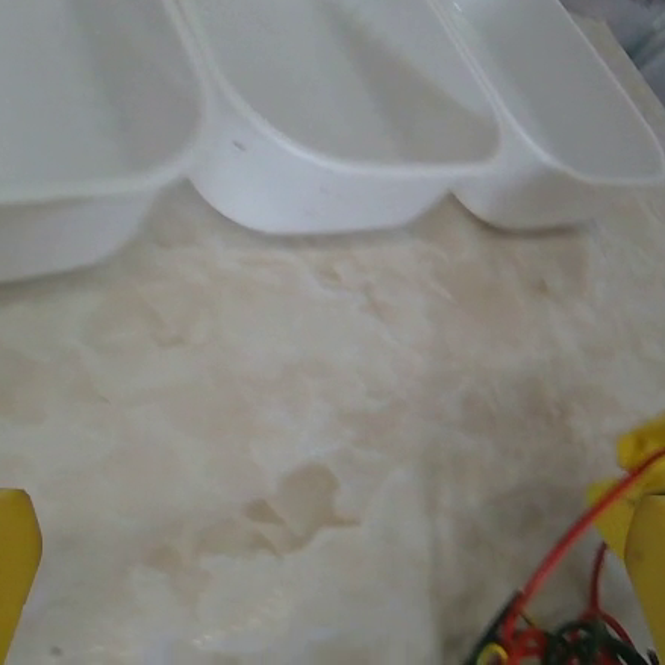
move needed by the fingertips to reach the white tray at (29, 103), gripper frame
Reply in plain English. Answer: To get to the white tray at (29, 103): 12.3 cm to the left, 4.1 cm up and 18.1 cm forward.
